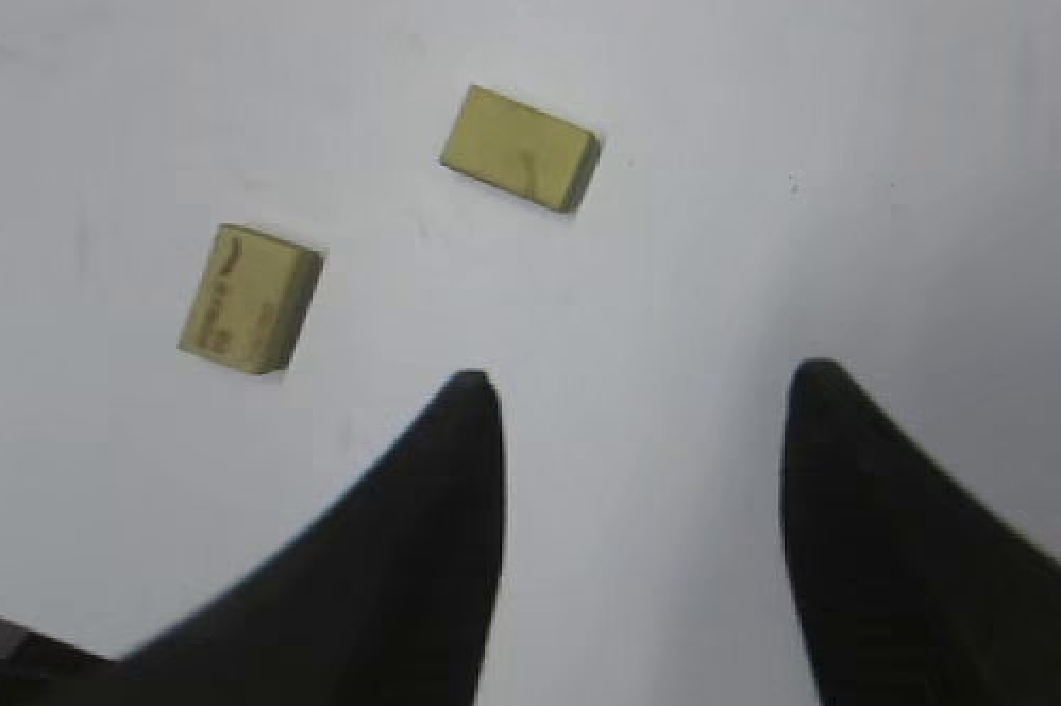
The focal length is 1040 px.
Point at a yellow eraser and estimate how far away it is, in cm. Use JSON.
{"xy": [258, 281], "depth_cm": 25.2}
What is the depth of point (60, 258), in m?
0.267
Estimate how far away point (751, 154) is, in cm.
26.2
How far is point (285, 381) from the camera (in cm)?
26.2
